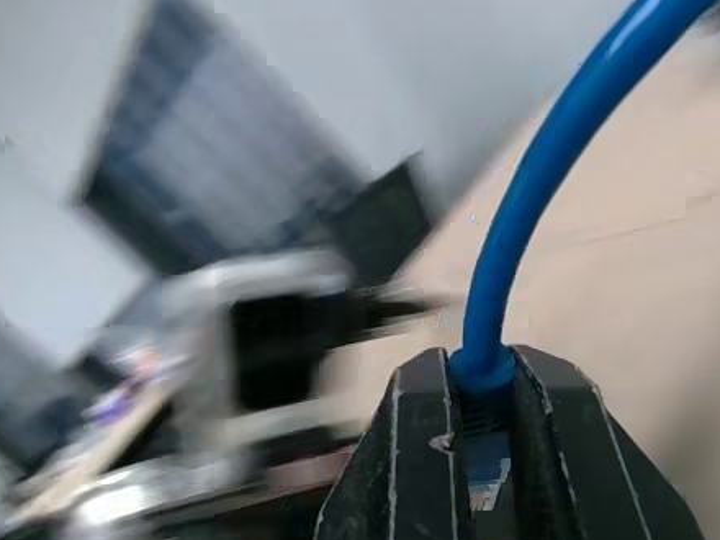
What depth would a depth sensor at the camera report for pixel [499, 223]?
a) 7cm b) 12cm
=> a
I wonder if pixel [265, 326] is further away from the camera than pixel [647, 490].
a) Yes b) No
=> a
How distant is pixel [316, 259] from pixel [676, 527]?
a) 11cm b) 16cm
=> b
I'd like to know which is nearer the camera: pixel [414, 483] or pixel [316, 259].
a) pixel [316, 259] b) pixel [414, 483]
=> b
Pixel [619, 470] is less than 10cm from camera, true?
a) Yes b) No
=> a
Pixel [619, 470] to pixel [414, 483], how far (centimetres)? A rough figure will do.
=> 2cm
